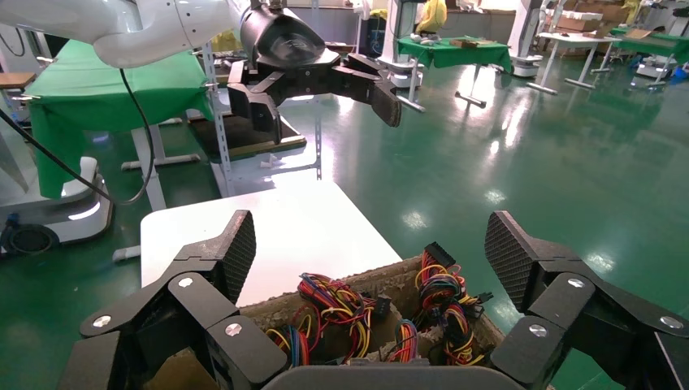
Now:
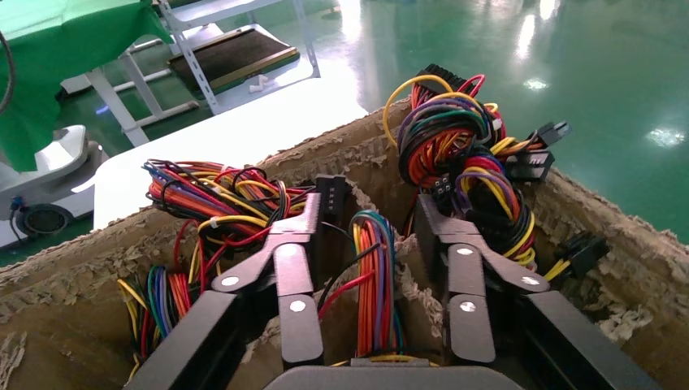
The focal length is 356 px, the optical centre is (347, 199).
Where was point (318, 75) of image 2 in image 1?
[319, 165]
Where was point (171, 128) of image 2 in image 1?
[169, 175]
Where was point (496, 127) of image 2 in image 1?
[462, 291]
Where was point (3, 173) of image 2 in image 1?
[9, 190]
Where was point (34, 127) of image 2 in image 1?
[70, 162]
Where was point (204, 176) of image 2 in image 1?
[322, 283]
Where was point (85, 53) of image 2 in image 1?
[141, 115]
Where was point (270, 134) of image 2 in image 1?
[292, 222]
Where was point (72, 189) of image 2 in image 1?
[69, 216]
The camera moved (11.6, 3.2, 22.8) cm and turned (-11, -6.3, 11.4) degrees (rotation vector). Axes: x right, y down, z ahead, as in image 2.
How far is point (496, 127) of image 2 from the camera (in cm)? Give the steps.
Match in image 1: (462, 291)
Lens distortion: small
Corrected for the turn = (462, 291) rotated by (11, 6.3, -11.4) degrees = (513, 195)
Parallax in y = 195 - 127 = 68 px
Pixels from centre = 195 - 199 = -4 px
Depth = (focal length * move down - pixels from centre * move ahead) / parallax = (356 * 3.2 - (-4) * 22.8) / 68 = (1139.2 - (-91.2)) / 68 = 1230.4 / 68 = 18.1 cm
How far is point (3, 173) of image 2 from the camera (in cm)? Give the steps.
Match in image 1: (9, 190)
Lens distortion: small
Corrected for the turn = (9, 190) rotated by (11, 6.3, -11.4) degrees = (73, 183)
Parallax in x = 73 - 3 = 70 px
Pixels from centre = 73 - 347 = -274 px
Depth = (focal length * move right - pixels from centre * move ahead) / parallax = (356 * 11.6 - (-274) * 22.8) / 70 = (4129.6 - (-6247.2)) / 70 = 10376.8 / 70 = 148.2 cm
